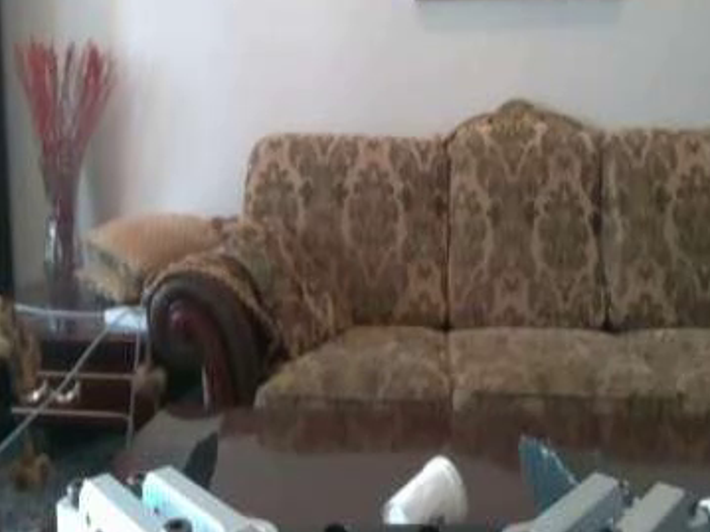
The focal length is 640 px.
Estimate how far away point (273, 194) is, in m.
2.36
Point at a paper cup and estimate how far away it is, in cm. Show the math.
Pixel: (430, 493)
Edges: (398, 490), (465, 490)
Size in the image = 465 - 398 = 67 px
Real size ≈ 8.8 cm
Distance from the camera = focal length * real size / size in the image = 640 * 8.8 / 67 = 84.1 cm
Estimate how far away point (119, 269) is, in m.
2.22
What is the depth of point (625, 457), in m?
1.10
